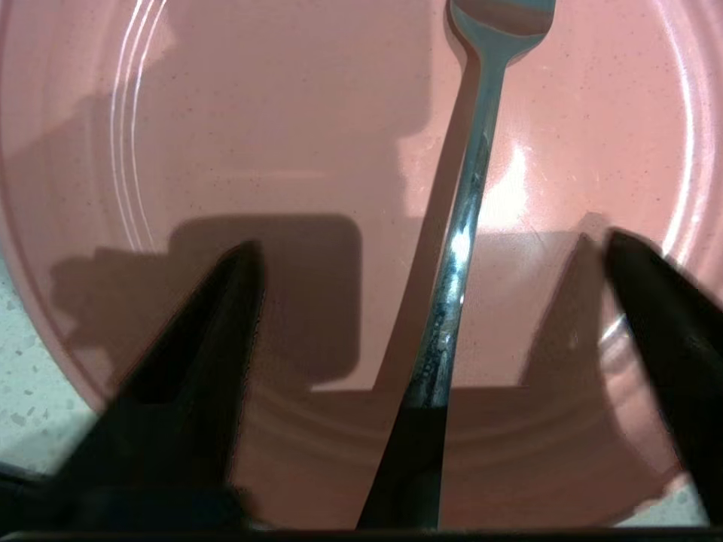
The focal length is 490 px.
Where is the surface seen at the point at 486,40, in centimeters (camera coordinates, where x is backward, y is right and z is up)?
(-11.7, 3.0, 5.6)

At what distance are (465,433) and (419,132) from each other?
0.078m

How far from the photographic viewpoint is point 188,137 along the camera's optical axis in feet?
0.402

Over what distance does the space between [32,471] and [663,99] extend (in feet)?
0.637

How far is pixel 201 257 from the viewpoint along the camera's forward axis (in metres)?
0.124

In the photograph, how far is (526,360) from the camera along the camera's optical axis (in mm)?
124

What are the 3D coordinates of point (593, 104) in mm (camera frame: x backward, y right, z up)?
(-120, 59, 42)

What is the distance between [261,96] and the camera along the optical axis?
0.122 m

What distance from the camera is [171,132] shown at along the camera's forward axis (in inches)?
4.82

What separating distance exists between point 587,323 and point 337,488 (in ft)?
0.248

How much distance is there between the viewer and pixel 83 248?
116mm

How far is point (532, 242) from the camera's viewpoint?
12.3cm

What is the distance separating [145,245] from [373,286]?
0.057 meters

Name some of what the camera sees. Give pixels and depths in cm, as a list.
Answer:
- plate (218, 136): 12.3 cm
- fork (465, 248): 11.9 cm

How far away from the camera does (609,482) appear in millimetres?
112
